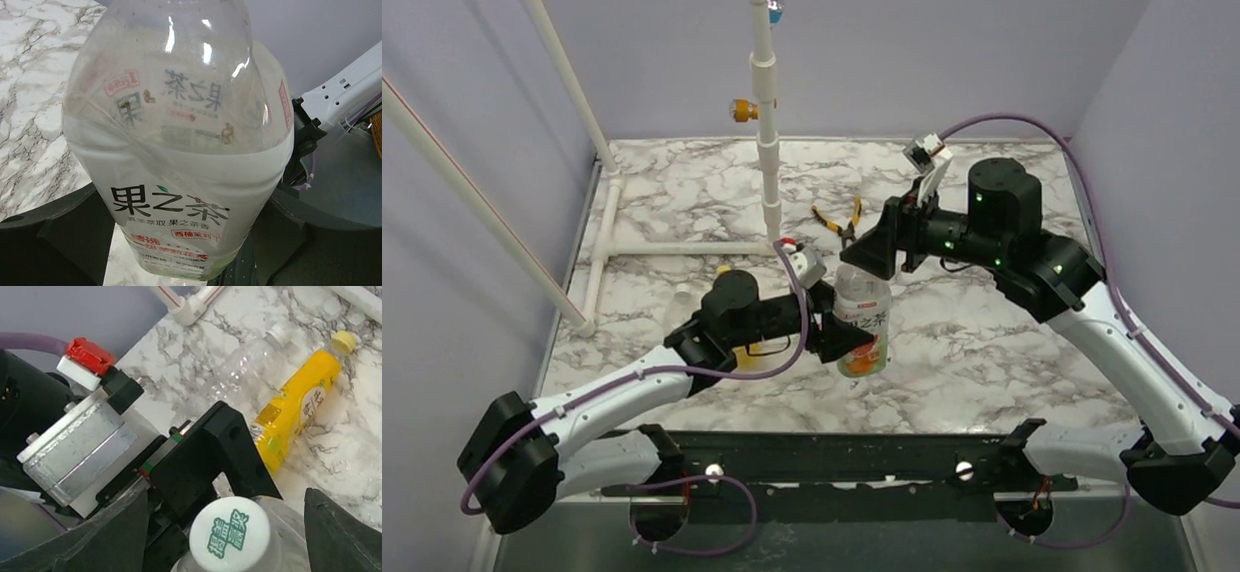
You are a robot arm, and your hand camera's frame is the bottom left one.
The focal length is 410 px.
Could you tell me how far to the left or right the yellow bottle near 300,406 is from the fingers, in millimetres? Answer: 77 millimetres right.
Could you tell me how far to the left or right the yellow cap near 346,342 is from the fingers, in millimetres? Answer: 142 millimetres right.
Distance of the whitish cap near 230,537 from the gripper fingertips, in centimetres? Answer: 1.7 centimetres.
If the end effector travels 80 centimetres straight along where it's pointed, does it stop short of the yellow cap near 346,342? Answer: No.
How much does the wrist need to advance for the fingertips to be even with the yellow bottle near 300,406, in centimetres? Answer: 26.4 centimetres.
